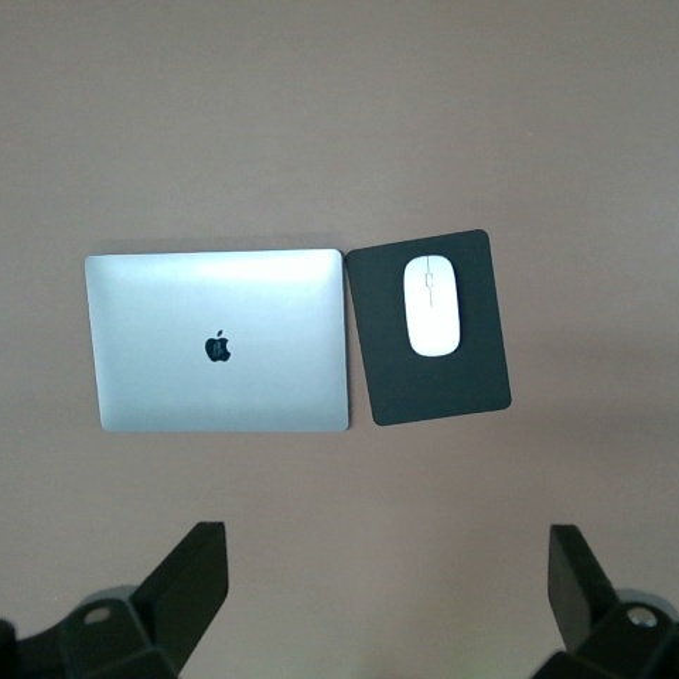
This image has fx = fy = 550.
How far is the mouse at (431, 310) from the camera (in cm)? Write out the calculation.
True span ≈ 11.2 cm
Opposite edges: (426, 255), (436, 355)
Span in pixels = √((436 − 426)² + (355 − 255)²) = 100 px
Depth = focal length × true span ÷ span in pixels = 550 × 11.2 ÷ 100 = 61.6 cm
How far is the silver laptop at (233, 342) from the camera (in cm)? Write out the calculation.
True span ≈ 30.2 cm
Opposite edges: (94, 346), (344, 339)
Span in pixels = √((344 − 94)² + (346 − 339)²) = 250 px
Depth = focal length × true span ÷ span in pixels = 550 × 30.2 ÷ 250 = 66.4 cm
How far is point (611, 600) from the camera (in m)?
0.116
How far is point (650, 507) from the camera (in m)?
0.649
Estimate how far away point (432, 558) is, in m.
0.668
